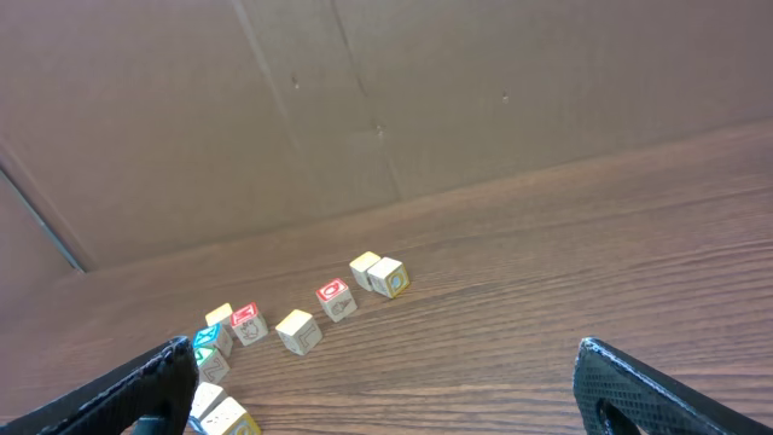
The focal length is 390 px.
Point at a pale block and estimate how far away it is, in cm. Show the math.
Position in the image: (298, 331)
Endpoints: (286, 317), (312, 345)
Size in pixels = √((312 − 286)² + (345 − 317)²) = 38 px
Actual size ≈ 4.0 cm
Distance = focal length × actual size / size in pixels = 390 × 4.0 / 38 = 41.1 cm
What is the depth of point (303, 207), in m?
0.703
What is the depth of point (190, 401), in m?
0.093
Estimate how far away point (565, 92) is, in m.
0.528
